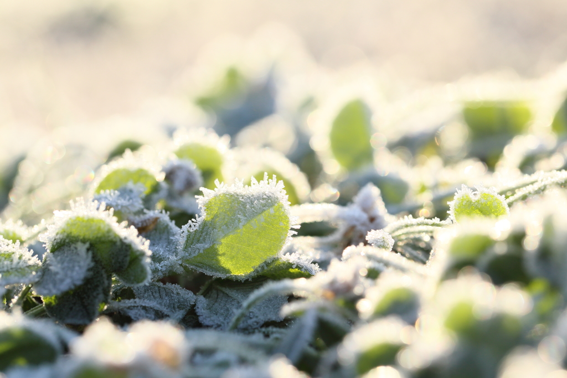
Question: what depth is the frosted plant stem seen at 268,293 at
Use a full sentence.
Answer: The depth of the frosted plant stem seen at 268,293 is 11.5 centimetres.

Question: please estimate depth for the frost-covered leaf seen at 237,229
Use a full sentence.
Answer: From where the picture was taken, the frost-covered leaf seen at 237,229 is about 13.3 centimetres away.

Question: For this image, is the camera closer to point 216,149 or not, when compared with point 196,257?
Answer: Nope.

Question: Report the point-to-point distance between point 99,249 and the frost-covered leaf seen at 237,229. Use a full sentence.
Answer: From point 99,249 to the frost-covered leaf seen at 237,229 it is 2.2 centimetres.

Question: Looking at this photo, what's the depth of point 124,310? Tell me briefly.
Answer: In camera coordinates, point 124,310 has a depth of 13.0 centimetres.

